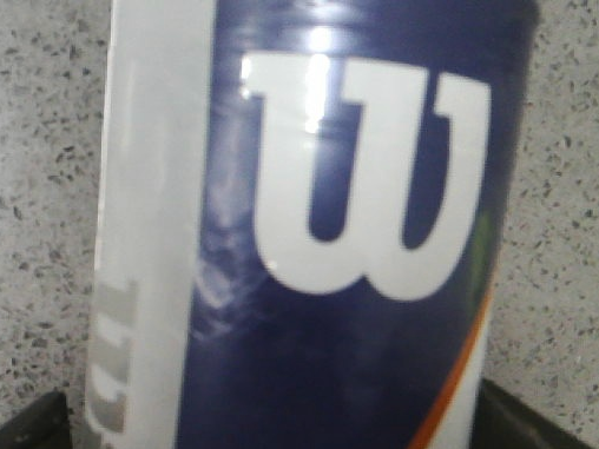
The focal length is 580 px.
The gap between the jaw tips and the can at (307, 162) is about 6 centimetres.
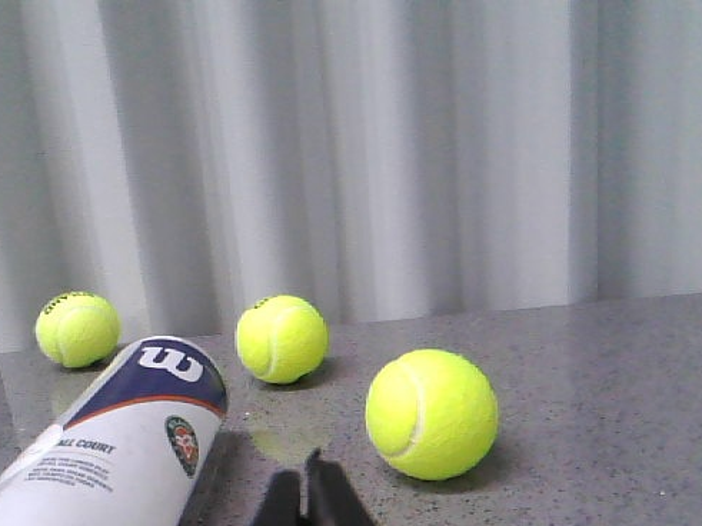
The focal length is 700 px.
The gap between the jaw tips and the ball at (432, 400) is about 22 centimetres.
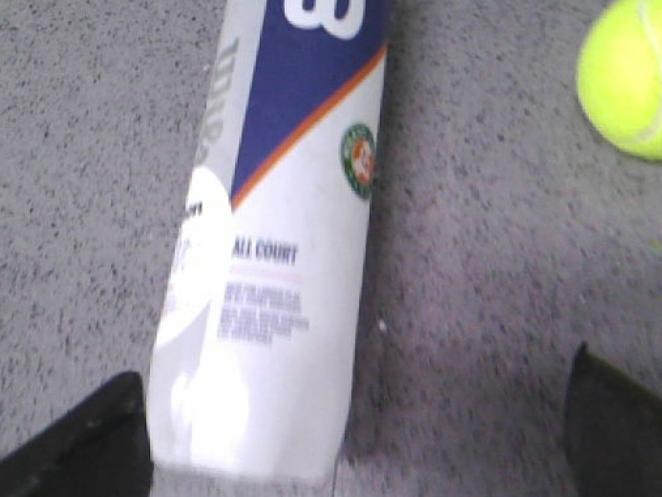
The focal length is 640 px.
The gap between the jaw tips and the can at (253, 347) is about 10 centimetres.
